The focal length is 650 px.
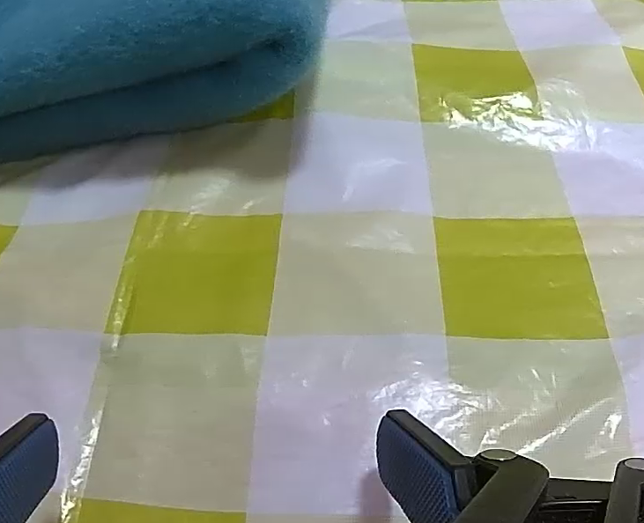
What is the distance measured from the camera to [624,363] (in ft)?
0.624

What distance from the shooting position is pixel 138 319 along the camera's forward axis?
215mm

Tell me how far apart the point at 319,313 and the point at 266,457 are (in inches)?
2.07

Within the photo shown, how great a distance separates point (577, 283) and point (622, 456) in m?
0.065

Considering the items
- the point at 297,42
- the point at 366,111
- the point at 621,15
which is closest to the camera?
the point at 297,42

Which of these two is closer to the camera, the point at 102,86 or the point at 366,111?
the point at 102,86

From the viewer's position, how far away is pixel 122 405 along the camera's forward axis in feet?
0.633

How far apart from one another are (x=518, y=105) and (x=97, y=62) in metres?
0.181

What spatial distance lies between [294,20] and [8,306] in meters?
0.151

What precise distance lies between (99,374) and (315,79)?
0.171m

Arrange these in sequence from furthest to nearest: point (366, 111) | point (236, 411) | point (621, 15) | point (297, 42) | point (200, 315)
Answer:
point (621, 15) → point (366, 111) → point (297, 42) → point (200, 315) → point (236, 411)

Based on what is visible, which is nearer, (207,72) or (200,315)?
(200,315)

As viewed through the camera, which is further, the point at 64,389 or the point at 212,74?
the point at 212,74

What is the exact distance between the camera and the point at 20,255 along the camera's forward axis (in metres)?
0.240

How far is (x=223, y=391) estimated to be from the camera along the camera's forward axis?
194 millimetres

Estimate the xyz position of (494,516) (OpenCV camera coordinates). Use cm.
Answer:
(2.2, 3.1, 7.6)

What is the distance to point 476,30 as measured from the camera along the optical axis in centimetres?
32.2

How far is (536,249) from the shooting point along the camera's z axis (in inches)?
8.88

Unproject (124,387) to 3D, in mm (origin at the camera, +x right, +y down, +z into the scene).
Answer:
(-61, 40, 197)

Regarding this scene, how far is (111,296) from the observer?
0.222 metres

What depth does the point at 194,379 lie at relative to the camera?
7.80 inches

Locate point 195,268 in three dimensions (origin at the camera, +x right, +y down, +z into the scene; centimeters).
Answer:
(-4.5, 0.2, 22.8)

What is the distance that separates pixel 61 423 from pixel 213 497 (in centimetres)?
5.7
